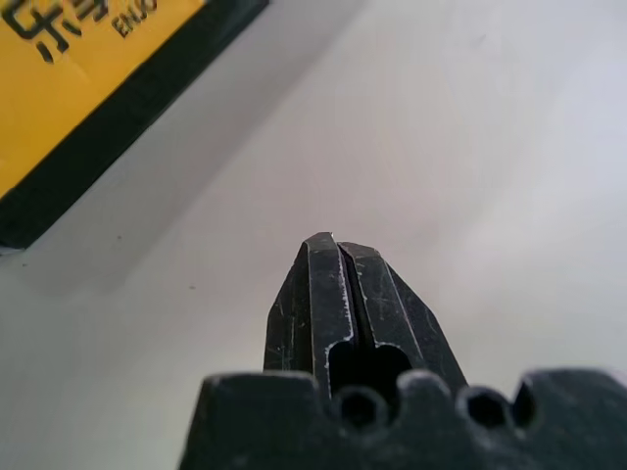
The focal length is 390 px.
Determine whether the spot at pixel 300,309 is positioned at a distance of less than 3 centimeters from the camera. Return a boolean.
false
Which is nearer in depth, the spot at pixel 347,262 or the spot at pixel 546,392?
spot at pixel 546,392
Give me the range from the camera to the spot at pixel 300,273. In cm, please.
7.6
Guess how far the spot at pixel 321,309 is from the lens. In cm, please.
6.6
From the camera, how far is the spot at pixel 386,334, in cm?
6.3
I'd like to know the distance between the spot at pixel 546,392 and the spot at pixel 300,273. In cm, please.
4.4
